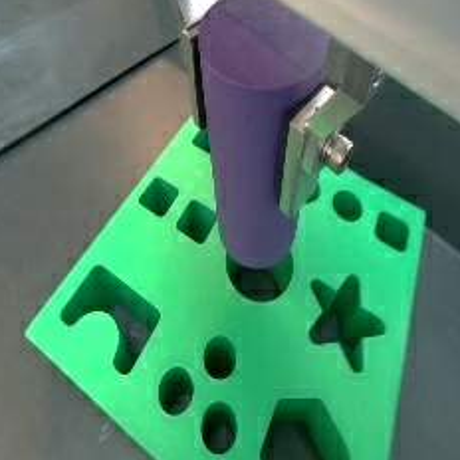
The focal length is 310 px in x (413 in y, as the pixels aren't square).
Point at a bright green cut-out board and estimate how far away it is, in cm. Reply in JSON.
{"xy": [353, 272], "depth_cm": 23.9}
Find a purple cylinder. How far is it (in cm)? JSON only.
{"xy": [260, 60], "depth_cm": 11.7}
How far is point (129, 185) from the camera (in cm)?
33.3
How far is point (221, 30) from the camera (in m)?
0.125
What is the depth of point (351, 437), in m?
0.185
